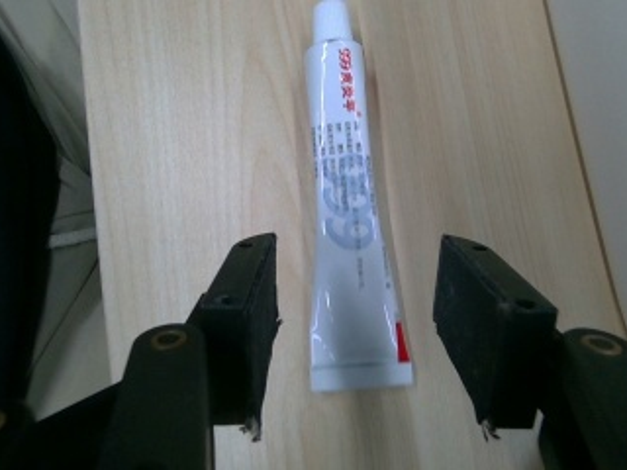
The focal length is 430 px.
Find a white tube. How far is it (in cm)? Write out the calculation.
Position in the image: (351, 210)
Edges: (357, 43), (361, 388)
Apparent size = √((361 − 357)² + (388 − 43)²) = 345 px
True size ≈ 11.7 cm
Depth = focal length × true size / apparent size = 430 × 11.7 / 345 = 14.6 cm
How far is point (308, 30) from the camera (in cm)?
16.6
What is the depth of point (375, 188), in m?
0.158
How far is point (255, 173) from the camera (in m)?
0.161
